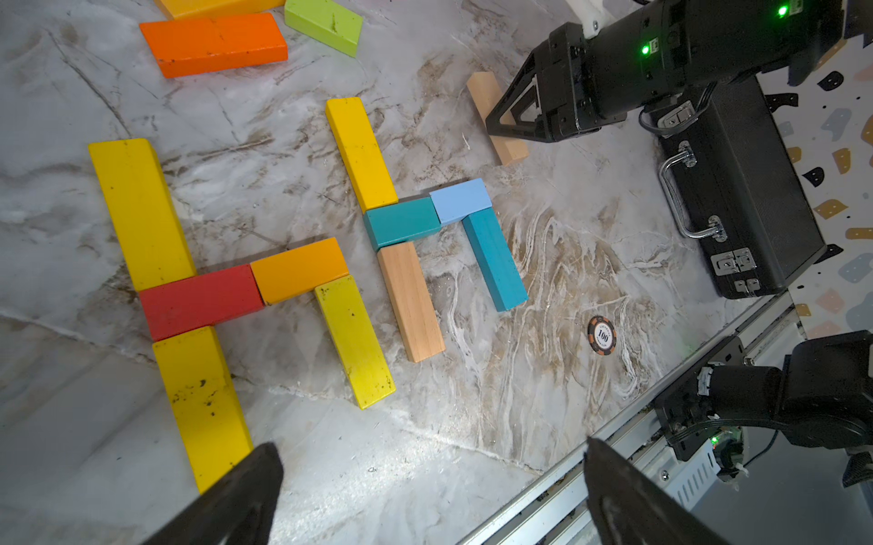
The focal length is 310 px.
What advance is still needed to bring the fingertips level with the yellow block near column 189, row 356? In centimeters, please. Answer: 8.5 cm
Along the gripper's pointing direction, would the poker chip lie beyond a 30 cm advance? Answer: no
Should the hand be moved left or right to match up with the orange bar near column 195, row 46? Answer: left
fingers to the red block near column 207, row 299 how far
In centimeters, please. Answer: 17.6 cm
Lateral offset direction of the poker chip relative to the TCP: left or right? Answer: right
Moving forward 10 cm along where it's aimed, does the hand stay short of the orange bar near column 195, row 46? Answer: yes
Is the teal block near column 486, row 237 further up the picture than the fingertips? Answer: yes
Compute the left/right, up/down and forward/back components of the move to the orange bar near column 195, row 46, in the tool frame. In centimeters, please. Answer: left by 16.8 cm, up by 13.1 cm, forward by 20.6 cm
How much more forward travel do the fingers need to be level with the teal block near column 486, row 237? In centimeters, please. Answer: 21.0 cm
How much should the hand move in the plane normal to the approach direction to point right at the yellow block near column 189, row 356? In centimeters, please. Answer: left by 14.6 cm, down by 3.2 cm
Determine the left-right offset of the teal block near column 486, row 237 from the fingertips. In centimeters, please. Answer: right by 5.2 cm
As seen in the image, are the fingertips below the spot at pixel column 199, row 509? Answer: no
